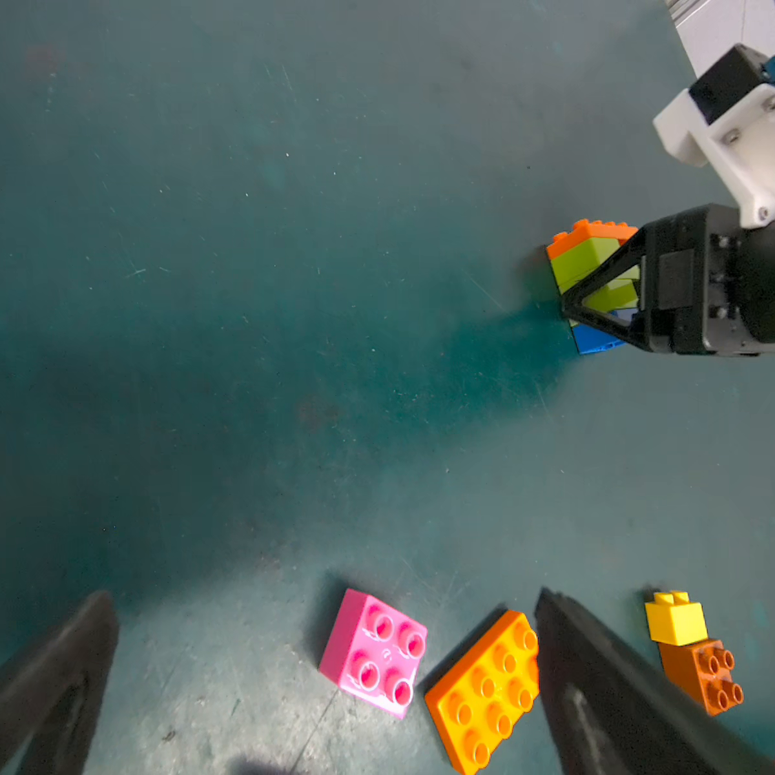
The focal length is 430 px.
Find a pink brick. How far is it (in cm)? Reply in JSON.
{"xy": [377, 641], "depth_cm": 16.7}
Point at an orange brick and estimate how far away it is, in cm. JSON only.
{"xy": [485, 692], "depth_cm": 19.0}
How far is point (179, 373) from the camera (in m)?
0.18
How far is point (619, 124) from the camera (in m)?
0.41
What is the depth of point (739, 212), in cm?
21.7
